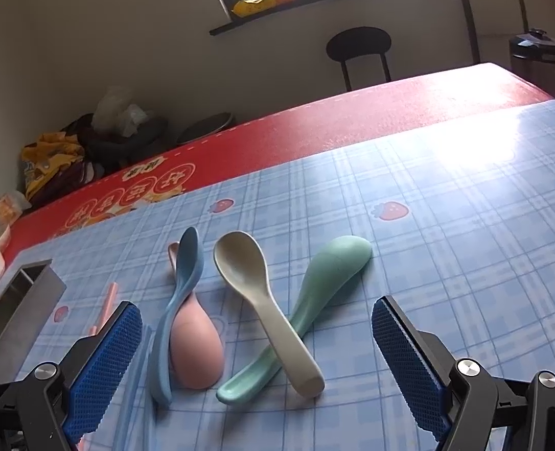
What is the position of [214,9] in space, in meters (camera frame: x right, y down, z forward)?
(-0.223, -0.815, 0.974)

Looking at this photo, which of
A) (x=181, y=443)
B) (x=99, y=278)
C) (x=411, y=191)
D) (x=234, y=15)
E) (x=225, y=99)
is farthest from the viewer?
(x=225, y=99)

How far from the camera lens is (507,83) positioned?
356mm

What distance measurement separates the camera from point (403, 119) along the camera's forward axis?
0.361 meters

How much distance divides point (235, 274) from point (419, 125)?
0.277m

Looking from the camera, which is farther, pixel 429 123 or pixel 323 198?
pixel 429 123

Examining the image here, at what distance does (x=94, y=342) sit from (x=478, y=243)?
22.3 centimetres

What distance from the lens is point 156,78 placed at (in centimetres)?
112.8

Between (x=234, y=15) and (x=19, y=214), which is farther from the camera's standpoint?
(x=234, y=15)

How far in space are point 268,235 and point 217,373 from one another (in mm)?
130

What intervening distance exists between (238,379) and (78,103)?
1492mm

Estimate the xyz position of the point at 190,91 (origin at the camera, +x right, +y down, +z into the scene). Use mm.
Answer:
(-343, -545, 1163)

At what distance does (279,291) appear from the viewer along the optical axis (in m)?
0.219

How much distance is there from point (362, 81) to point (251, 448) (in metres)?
1.213

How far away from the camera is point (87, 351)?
75 millimetres

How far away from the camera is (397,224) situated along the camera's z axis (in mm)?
230

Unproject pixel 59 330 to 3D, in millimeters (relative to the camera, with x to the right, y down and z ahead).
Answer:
(-224, 111, 259)

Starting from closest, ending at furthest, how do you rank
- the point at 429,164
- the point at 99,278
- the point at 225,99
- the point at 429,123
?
1. the point at 429,164
2. the point at 99,278
3. the point at 429,123
4. the point at 225,99

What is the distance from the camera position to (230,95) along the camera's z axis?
1177 millimetres

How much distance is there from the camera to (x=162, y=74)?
1.118 m

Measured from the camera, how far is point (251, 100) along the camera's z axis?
1.186 m

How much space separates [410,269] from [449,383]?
0.445 ft
